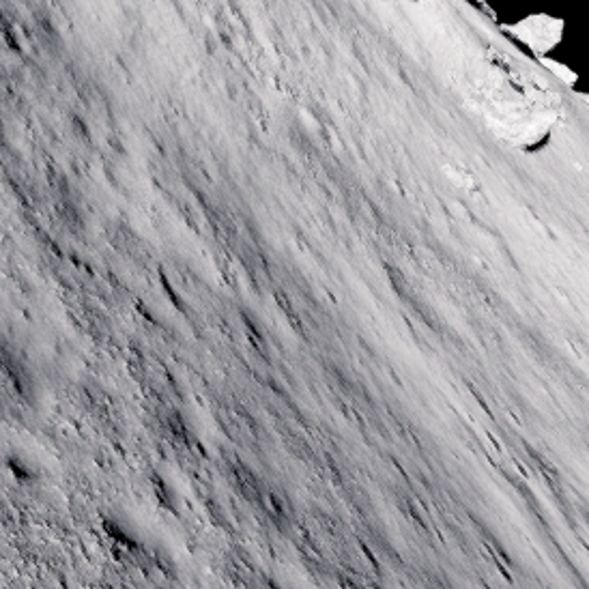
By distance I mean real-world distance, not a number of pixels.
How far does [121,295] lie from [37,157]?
298 centimetres

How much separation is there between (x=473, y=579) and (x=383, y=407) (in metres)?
3.81

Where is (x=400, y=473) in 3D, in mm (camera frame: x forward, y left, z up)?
(13442, -1950, -3463)

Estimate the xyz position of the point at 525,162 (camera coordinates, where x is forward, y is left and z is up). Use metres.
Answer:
(39.34, -11.74, 6.79)

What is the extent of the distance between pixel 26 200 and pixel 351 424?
7.21 m

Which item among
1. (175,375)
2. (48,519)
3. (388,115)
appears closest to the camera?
(48,519)

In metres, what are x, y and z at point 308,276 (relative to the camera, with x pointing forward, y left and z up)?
(16.72, -0.23, 0.40)

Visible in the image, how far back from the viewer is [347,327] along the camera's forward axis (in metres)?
16.4

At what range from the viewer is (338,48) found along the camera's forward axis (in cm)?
3102

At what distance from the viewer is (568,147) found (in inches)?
1794

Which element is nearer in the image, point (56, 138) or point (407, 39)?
point (56, 138)

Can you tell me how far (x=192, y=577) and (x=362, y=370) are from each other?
8286mm

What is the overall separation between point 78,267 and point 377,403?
740cm

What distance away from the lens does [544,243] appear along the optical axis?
109 feet

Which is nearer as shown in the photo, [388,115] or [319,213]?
[319,213]

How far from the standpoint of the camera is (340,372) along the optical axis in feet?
48.0

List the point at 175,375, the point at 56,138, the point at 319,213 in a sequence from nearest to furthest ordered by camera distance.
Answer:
the point at 175,375, the point at 56,138, the point at 319,213

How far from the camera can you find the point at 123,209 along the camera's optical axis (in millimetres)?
12393

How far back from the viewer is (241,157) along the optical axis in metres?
18.5

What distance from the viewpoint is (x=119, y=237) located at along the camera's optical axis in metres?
11.7

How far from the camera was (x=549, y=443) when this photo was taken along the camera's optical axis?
20.6 m

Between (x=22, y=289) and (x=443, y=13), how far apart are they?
130 ft

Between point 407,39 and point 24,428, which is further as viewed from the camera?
point 407,39
